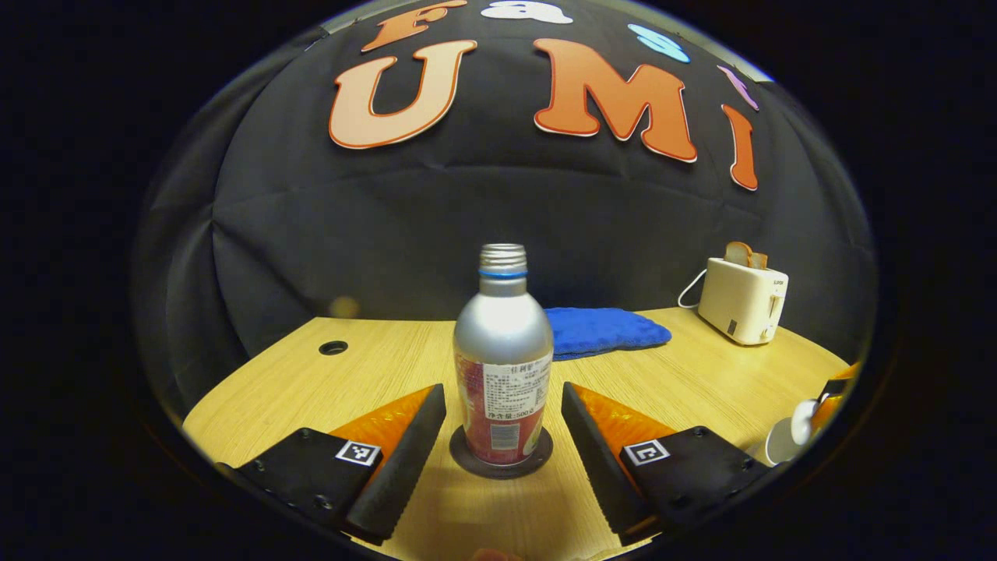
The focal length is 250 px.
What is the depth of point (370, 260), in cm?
36.9
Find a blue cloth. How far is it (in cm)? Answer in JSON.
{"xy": [593, 329], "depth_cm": 31.7}
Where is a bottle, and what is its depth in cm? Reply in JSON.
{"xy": [503, 337], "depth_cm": 10.6}
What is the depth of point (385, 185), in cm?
32.6
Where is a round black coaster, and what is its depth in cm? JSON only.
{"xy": [496, 472], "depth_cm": 12.3}
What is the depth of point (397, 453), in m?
0.072
